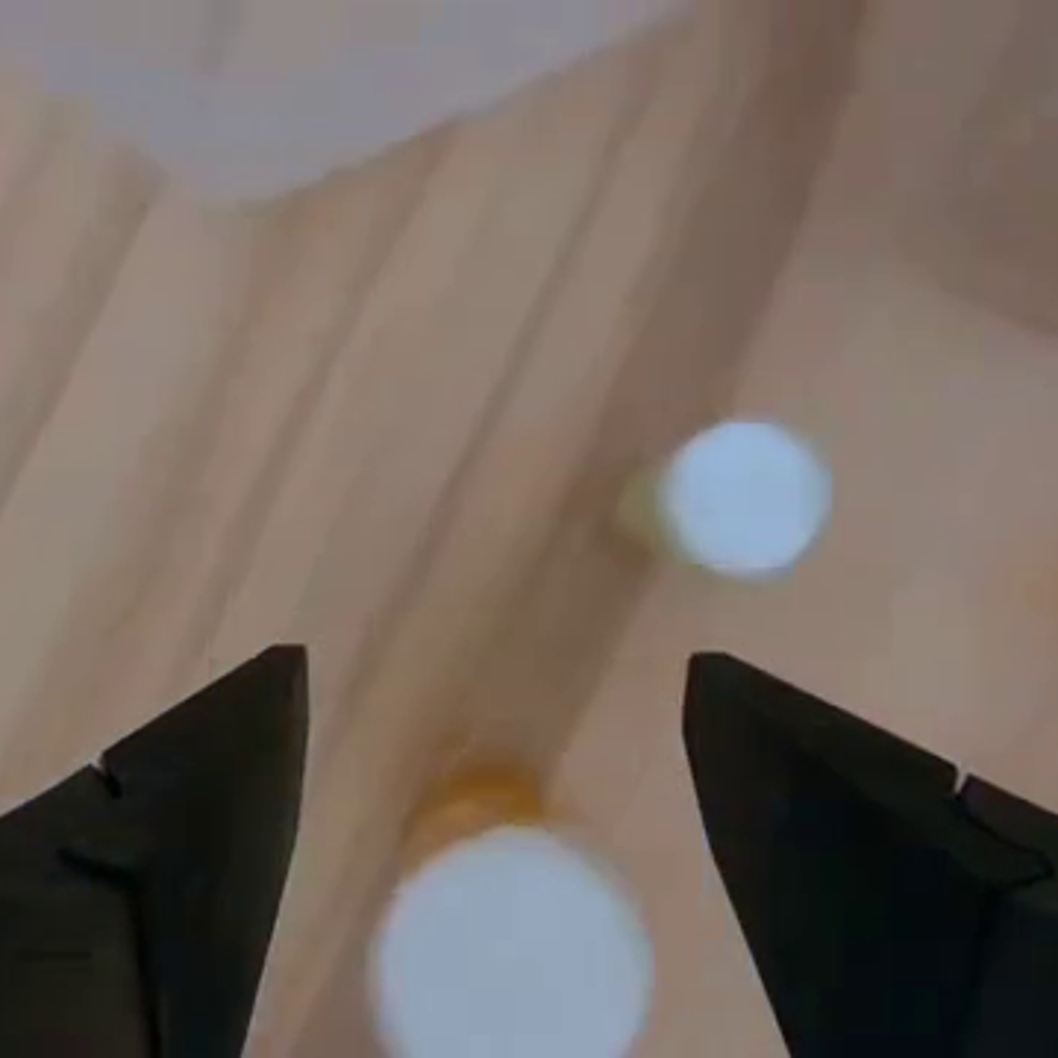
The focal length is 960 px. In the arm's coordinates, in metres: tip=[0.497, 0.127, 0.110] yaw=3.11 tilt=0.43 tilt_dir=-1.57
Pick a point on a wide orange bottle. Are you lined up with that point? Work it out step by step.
Wide orange bottle: at (506, 938)
Spot straight below the gripper: (480, 659)
Error right in the picture ≈ 0.001 m
Error up in the picture ≈ -0.042 m
Picture right, in the arm's axes = (cos(yaw), sin(yaw)) = (cos(3.11), sin(3.11)) = (-1.000, 0.032)
Picture up, in the arm's axes = (-sin(yaw), cos(yaw)) = (-0.032, -1.000)
Move = error right × picture right + error up × picture up = 0.001 × (-1.000, 0.032) + (-0.042) × (-0.032, -1.000) = (0.000, 0.042) m
Goal = tip + move = (0.497, 0.127) + (0.000, 0.042) = (0.497, 0.169) m
Length of the move = √(0.000² + 0.042²) = 0.042 m
Lined up (within 0.02 m)? 0.042 ≥ 0.02, so no
